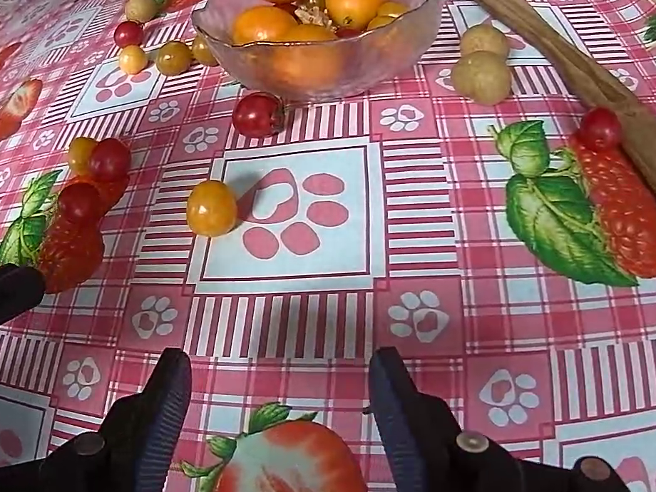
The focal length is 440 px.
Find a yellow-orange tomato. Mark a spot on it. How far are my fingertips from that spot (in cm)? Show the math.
Where the fingertips would meet: pixel (280, 370), depth: about 12.9 cm
Yellow-orange tomato: pixel (211, 207), depth: about 16.4 cm
Ahead = object depth - fingertip depth = 16.4 - 12.9 = 3.5 cm
Right of the fingertips: about -2.6 cm
Down from the fingertips: about -5.2 cm
Distance = sqrt(ahead^2 + right^2 + down^2) = sqrt(3.5^2 + (-2.6)^2 + (-5.2)^2) = 6.8 cm
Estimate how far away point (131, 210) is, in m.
0.196
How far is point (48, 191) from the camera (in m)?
0.225
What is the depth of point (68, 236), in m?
0.201
